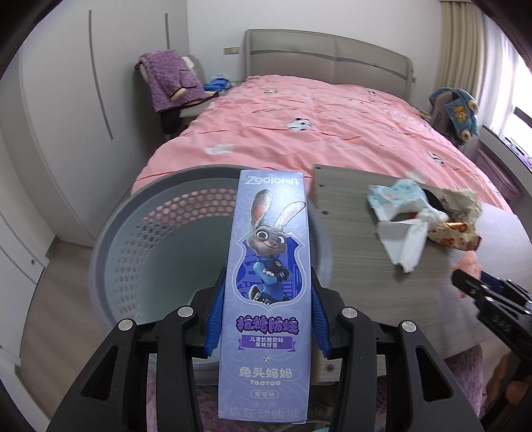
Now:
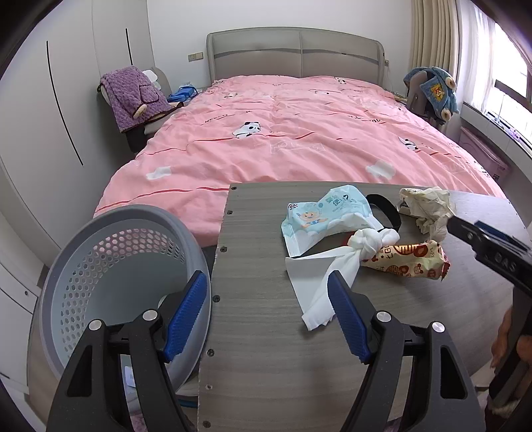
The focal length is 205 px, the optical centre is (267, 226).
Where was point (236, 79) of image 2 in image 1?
[271, 77]
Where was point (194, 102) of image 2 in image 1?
[232, 93]
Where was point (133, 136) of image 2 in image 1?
[167, 118]
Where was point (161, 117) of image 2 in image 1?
[197, 103]
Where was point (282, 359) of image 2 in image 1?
[385, 298]
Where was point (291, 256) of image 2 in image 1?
[382, 220]
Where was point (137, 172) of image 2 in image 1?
[192, 146]
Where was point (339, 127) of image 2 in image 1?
[378, 135]
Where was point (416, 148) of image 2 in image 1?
[442, 162]
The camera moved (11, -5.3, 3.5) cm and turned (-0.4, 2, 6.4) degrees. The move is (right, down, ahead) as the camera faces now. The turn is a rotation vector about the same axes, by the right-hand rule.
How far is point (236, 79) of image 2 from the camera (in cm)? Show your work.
Same point in image 1: (271, 77)
Lens distortion: too large to triangulate
Estimated depth ≈ 144.3 cm
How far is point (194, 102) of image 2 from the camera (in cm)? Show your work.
Same point in image 1: (232, 93)
Lens distortion: too large to triangulate
Estimated depth ≈ 109.6 cm
